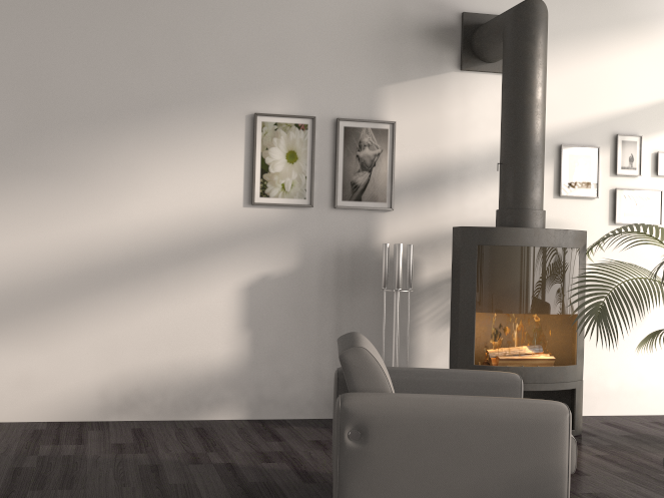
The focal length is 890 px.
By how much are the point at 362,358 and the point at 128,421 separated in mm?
2506

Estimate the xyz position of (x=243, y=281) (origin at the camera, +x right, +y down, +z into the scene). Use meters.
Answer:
(-0.55, 0.20, 5.55)

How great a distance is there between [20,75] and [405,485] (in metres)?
3.47

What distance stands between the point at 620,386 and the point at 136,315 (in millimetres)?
3333

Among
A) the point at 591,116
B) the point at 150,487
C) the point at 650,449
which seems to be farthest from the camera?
the point at 591,116

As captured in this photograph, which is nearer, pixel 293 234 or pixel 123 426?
pixel 123 426

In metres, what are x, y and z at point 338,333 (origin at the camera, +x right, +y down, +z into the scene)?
(0.04, 0.54, 5.71)

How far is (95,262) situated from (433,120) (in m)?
2.36

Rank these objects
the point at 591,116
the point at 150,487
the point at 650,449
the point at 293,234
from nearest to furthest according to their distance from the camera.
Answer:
the point at 150,487 → the point at 650,449 → the point at 293,234 → the point at 591,116

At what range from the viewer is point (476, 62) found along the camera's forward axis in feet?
19.5

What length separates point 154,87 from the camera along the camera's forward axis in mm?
5404

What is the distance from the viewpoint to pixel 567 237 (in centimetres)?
535

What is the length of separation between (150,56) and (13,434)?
2374 millimetres

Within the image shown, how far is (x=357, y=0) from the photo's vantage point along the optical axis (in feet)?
18.8

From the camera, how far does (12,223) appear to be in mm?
5183

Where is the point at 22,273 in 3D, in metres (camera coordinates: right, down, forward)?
(-1.85, 0.14, 5.20)

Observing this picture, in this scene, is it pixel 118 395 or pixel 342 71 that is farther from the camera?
pixel 342 71

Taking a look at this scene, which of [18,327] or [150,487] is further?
[18,327]

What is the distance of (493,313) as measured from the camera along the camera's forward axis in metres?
5.63

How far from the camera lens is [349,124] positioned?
5714mm

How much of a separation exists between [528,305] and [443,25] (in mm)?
1955

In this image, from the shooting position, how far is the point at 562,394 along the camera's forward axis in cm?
563

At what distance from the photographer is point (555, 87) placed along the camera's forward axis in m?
6.11
